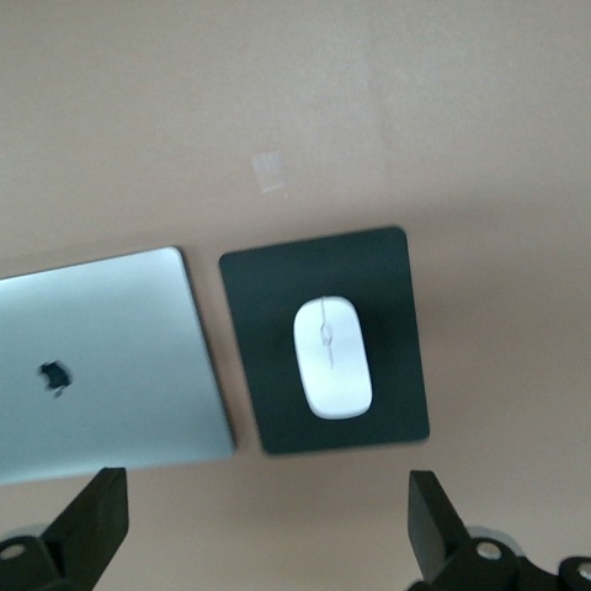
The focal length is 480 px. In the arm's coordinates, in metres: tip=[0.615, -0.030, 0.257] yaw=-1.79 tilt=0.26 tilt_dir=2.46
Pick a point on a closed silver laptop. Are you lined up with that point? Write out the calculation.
Closed silver laptop: at (74, 369)
Going straight down, the gripper lands at: (322, 277)
Offset right in the image ≈ -0.236 m
Offset up in the image ≈ -0.090 m
Image right, in the arm's axes = (cos(yaw), sin(yaw)) = (cos(-1.79), sin(-1.79)) = (-0.217, -0.976)
Image up, in the arm's axes = (-sin(yaw), cos(yaw)) = (0.976, -0.217)
Move = offset right × image right + offset up × image up = -0.236 × (-0.217, -0.976) + (-0.090) × (0.976, -0.217) = (-0.037, 0.250) m
New position = tip + move = (0.615, -0.030) + (-0.037, 0.250) = (0.578, 0.220) m
Length of the move = √((-0.037)² + 0.250²) = 0.253 m
Lined up (within 0.02 m)? 0.253 ≥ 0.02, so no
